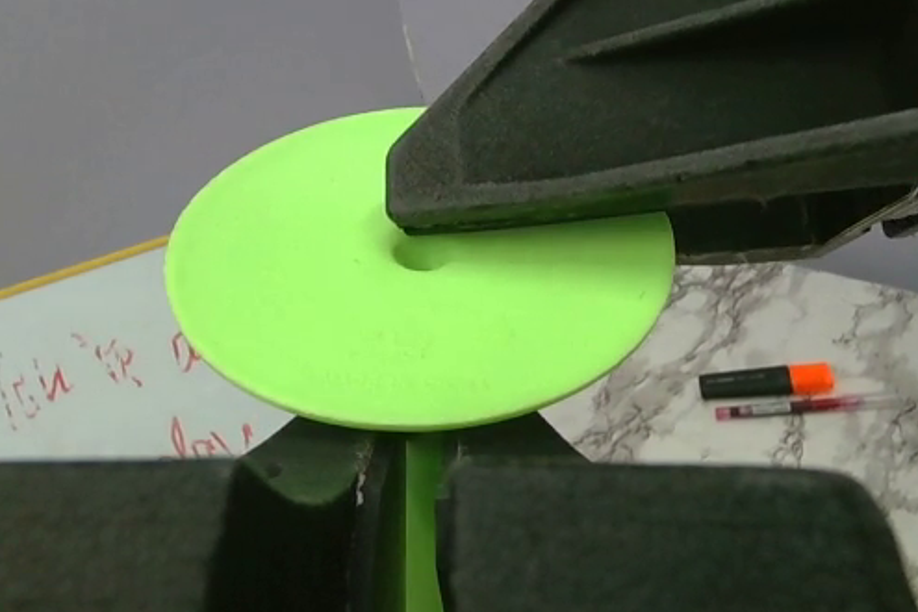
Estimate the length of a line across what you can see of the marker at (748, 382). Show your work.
Real span ≈ 10.6 cm
Edges: (699, 385), (833, 378)
Span in the image = √((833 − 699)² + (385 − 378)²) = 134 px
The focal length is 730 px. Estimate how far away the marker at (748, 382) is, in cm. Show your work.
Depth = focal length × real span / span in the image = 730 × 10.6 / 134 = 57.7 cm
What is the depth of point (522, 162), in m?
0.109
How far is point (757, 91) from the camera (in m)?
0.105
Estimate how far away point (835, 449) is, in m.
0.558
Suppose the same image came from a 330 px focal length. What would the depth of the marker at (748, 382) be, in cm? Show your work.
Depth = focal length × real span / span in the image = 330 × 10.6 / 134 = 26.1 cm
